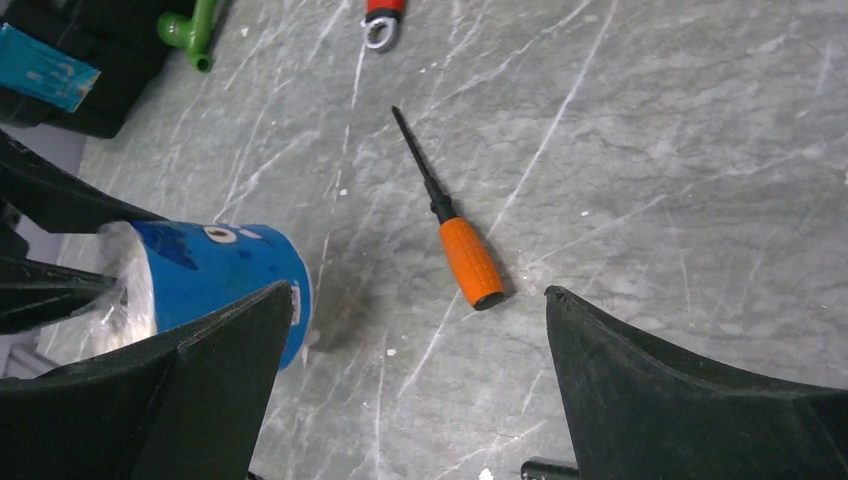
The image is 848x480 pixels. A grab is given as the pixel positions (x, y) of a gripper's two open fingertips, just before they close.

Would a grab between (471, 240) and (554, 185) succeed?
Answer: No

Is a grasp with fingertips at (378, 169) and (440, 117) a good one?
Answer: No

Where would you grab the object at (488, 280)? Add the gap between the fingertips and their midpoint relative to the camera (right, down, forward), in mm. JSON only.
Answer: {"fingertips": [[424, 217], [464, 189]], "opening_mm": 37, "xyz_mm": [9, -25, 322]}

